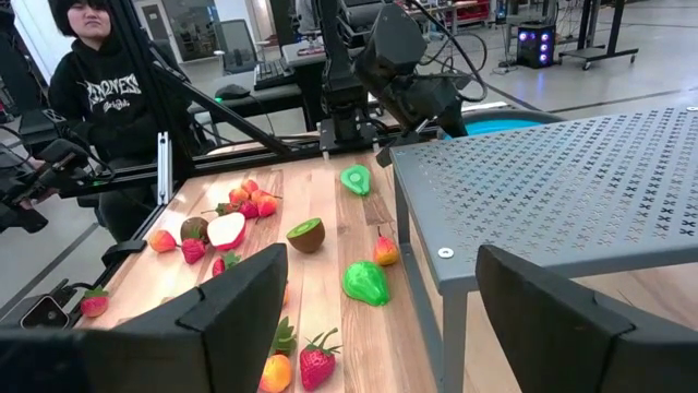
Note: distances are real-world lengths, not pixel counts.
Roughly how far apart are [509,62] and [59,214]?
5.167m

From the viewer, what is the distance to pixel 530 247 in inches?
8.68

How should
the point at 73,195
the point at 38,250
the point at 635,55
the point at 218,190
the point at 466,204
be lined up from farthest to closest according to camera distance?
the point at 635,55, the point at 38,250, the point at 73,195, the point at 218,190, the point at 466,204

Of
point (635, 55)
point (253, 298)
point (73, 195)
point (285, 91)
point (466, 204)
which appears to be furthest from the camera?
point (635, 55)

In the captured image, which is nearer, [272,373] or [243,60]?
[272,373]

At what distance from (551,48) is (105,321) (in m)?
5.228

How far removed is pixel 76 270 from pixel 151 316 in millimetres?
2525

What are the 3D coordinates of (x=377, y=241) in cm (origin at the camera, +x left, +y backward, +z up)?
(-3.4, -44.3, -5.3)

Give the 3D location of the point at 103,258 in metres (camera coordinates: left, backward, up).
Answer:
(0.375, -0.533, -0.089)

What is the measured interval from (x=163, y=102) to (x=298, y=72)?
0.519m

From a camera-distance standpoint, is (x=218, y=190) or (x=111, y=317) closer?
(x=111, y=317)

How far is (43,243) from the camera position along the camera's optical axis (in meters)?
2.367

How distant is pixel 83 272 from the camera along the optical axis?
1.992 metres

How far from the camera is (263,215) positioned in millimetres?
573

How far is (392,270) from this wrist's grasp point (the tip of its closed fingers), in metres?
0.325

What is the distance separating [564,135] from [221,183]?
60.6 centimetres

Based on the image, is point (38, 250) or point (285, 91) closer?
point (285, 91)

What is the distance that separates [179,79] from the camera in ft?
2.201

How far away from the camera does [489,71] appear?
475.5 centimetres

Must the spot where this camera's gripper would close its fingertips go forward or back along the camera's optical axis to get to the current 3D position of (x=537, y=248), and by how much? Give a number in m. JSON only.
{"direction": "forward", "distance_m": 0.109}

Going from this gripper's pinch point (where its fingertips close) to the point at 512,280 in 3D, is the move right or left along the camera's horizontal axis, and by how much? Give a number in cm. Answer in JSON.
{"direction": "right", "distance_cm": 2.9}

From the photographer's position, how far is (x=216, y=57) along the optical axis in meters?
4.943

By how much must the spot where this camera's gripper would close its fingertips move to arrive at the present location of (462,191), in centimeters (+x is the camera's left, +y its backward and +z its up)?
(-8.2, -18.4, 2.5)

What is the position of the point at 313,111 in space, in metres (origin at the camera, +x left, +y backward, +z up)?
(0.121, -1.162, 0.285)

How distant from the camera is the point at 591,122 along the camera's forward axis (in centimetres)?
37.6

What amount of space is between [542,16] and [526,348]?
5665mm

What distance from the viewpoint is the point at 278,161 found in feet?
2.538
